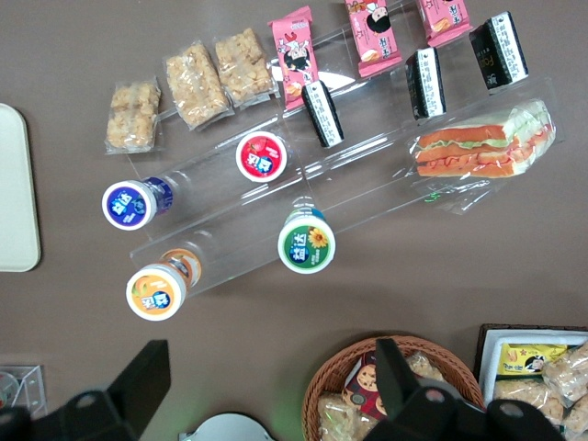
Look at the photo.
**Of the point at <474, 38> and the point at <175, 44>, which has the smaller depth?**
The point at <474, 38>

**The point at <545, 138> vs the point at <62, 139>, which is nearer the lens?**
The point at <545, 138>

**Is distance camera to the point at <254, 142> smaller than 0.8 m?**
Yes

**Is the point at <477, 121> less than 0.17 m away from where the picture was taken?**
No

**Tell me how far into the scene the point at <133, 81> sits, measured from the camera. (Unit: metres)**
0.528 m

**Calculate the distance from the point at <545, 138> to the point at <133, 81>. (Unit: metres)**
0.535 m

